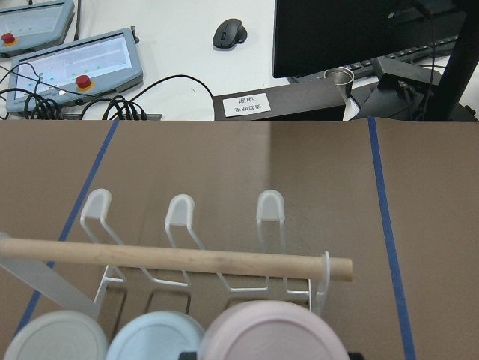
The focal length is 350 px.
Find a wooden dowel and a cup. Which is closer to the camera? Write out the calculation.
Wooden dowel: pixel (273, 265), depth ≈ 21.0 cm
Cup: pixel (341, 75), depth ≈ 67.5 cm
Comparison: 21.0 < 67.5
Answer: wooden dowel
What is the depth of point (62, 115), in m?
0.694
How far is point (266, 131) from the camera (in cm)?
52.1
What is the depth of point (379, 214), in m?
0.421
